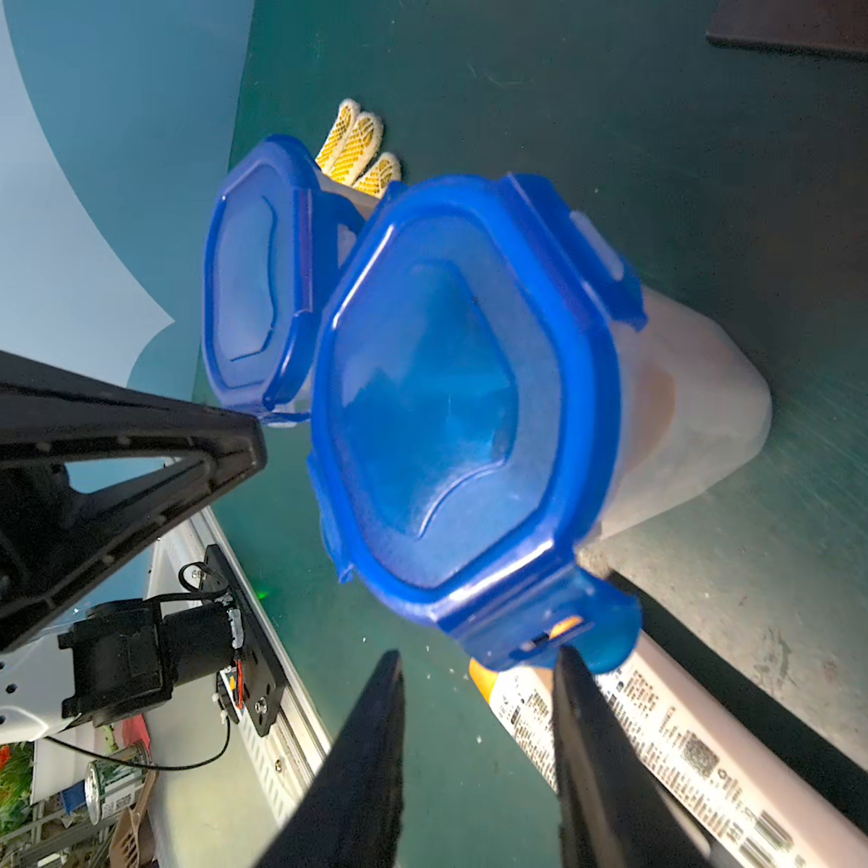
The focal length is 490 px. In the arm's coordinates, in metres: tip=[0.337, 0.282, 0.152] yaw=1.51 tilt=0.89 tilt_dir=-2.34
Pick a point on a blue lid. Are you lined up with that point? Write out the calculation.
Blue lid: pixel (469, 369)
Spot straight below the gripper: (489, 674)
Gap right in the image ≈ 0.001 m
Gap up in the image ≈ 0.058 m
Image right, in the arm's axes = (cos(yaw), sin(yaw)) = (cos(1.51), sin(1.51)) = (0.061, 0.998)
Image up, in the arm's axes = (-sin(yaw), cos(yaw)) = (-0.998, 0.061)
Move = gap right × image right + gap up × image up = 0.001 × (0.061, 0.998) + 0.058 × (-0.998, 0.061) = (-0.058, 0.005) m
New position = tip + move = (0.337, 0.282) + (-0.058, 0.005) = (0.279, 0.287) m
Length of the move = √((-0.058)² + 0.005²) = 0.058 m
Lined up (within 0.02 m)? 0.058 ≥ 0.02, so no
